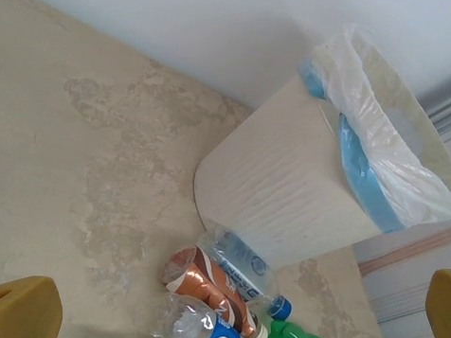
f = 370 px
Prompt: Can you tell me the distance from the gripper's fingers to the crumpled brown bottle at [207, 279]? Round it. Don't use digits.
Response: thirty-four centimetres

